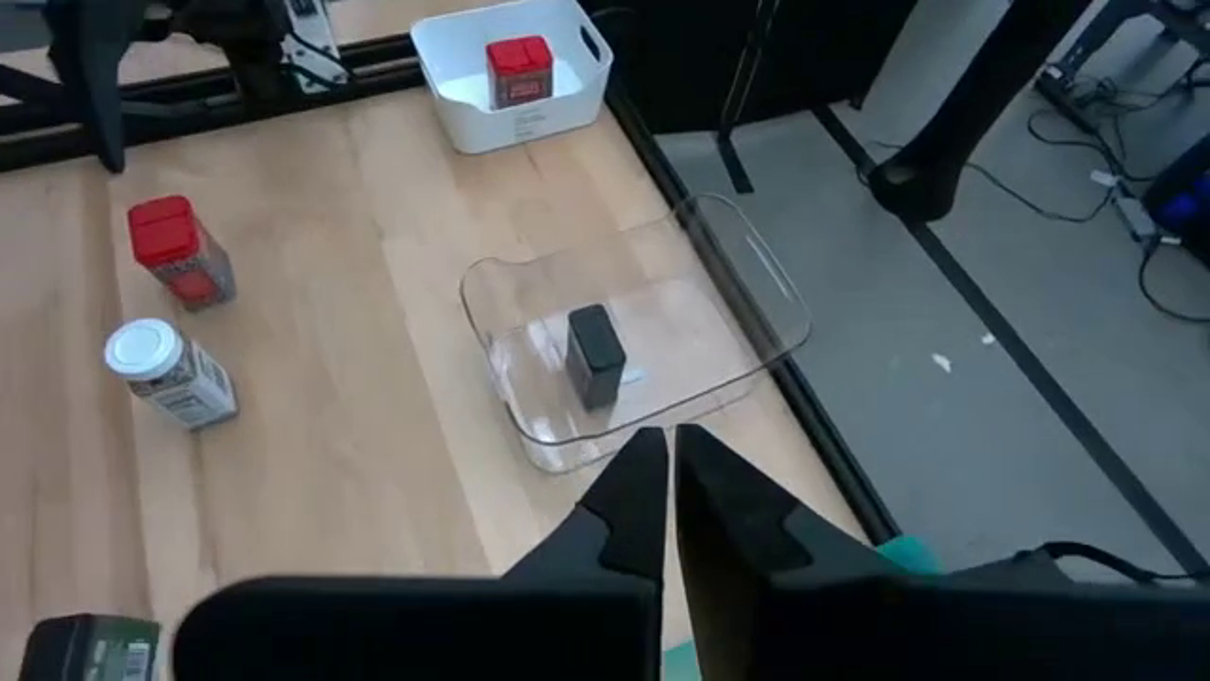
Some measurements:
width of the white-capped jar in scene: 5cm
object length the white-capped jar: 11cm
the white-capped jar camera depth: 43cm
